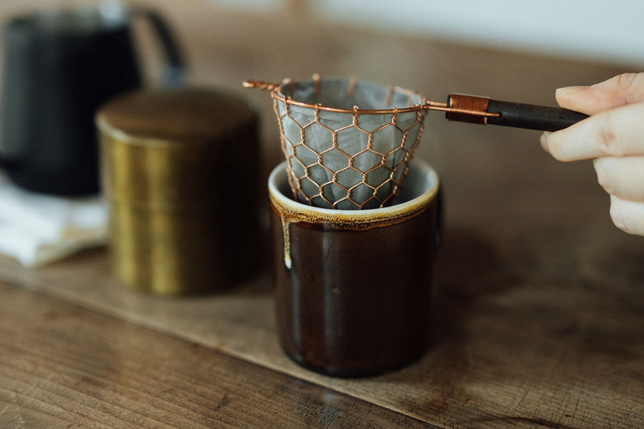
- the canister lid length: 9.2 cm.
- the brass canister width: 8.8 cm.
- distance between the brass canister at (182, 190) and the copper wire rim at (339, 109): 13.0 cm.
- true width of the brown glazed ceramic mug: 8.1 cm.
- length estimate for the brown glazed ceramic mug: 11.6 cm.
